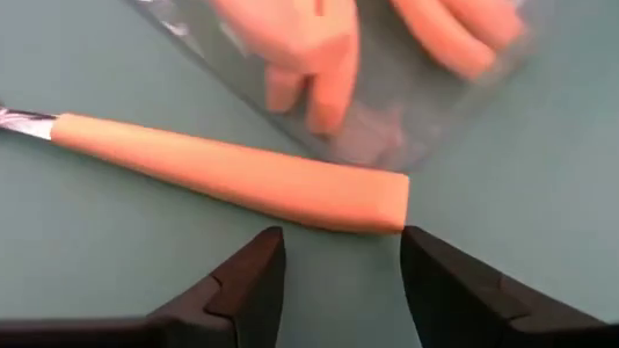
How far does the spot at (301, 178) lie from the point of view of this shot? A rough figure will do. Use a full sentence.
Answer: The spot at (301, 178) appears at a camera distance of 4 inches.
Which one is farther, camera-wise: the spot at (256, 98) or the spot at (609, 70)? Use a full sentence.
Answer: Between the spot at (256, 98) and the spot at (609, 70), the one lying at greater depth is the spot at (609, 70).
Please identify which of the spot at (486, 309) and the spot at (30, 249) is nearest the camera. Use a full sentence.
Answer: Looking at the spot at (486, 309) and the spot at (30, 249), the camera sits closer to the spot at (486, 309).
